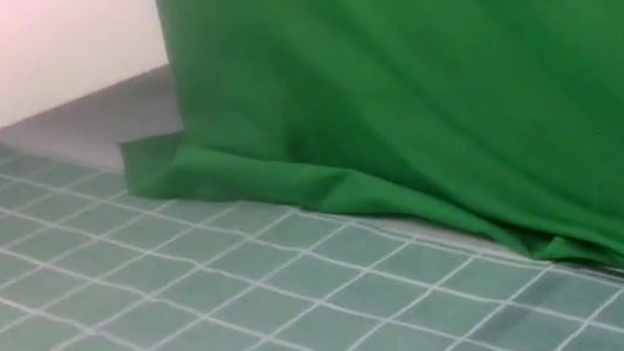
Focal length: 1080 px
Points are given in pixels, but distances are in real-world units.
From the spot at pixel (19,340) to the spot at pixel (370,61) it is 249 mm.
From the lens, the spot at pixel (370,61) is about 652 mm away.
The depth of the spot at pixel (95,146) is 878 mm.
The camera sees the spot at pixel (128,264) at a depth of 669 mm.
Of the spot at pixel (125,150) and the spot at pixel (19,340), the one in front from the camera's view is the spot at pixel (19,340).
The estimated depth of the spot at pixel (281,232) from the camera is 672 mm.
